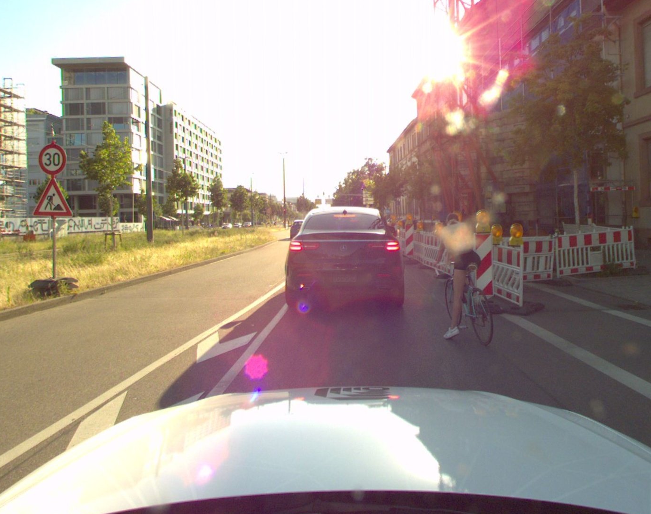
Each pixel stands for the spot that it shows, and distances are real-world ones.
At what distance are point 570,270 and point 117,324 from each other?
9.20 metres

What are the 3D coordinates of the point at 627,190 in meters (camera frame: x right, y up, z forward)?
(10.35, 2.27, 15.05)

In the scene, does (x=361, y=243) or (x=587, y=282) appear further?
(x=587, y=282)

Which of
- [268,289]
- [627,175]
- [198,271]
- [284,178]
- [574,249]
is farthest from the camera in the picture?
[284,178]

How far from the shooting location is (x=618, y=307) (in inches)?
296

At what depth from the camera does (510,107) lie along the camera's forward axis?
11.8 meters

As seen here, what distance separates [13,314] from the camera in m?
7.51

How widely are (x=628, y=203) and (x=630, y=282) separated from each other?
726cm

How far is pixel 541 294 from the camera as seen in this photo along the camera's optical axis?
29.0 ft

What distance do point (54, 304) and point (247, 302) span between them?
3.44 metres

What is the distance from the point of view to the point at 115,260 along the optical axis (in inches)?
552

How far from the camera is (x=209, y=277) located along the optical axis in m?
12.1

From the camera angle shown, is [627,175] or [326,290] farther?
[627,175]

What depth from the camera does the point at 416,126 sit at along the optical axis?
50.9 meters

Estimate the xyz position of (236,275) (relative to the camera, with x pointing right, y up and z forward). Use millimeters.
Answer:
(-2358, -437, 12433)

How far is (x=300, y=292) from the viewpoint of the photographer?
771 centimetres

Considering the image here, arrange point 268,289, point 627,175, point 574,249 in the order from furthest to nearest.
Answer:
point 627,175 > point 574,249 > point 268,289

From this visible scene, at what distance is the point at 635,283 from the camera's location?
9.32 meters

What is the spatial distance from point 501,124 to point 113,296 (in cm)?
1372

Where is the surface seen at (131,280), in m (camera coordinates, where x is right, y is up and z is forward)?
(-4.43, -0.48, 10.82)

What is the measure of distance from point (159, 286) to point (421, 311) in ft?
20.2

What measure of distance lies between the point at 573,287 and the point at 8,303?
10610mm

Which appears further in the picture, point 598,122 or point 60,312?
point 598,122
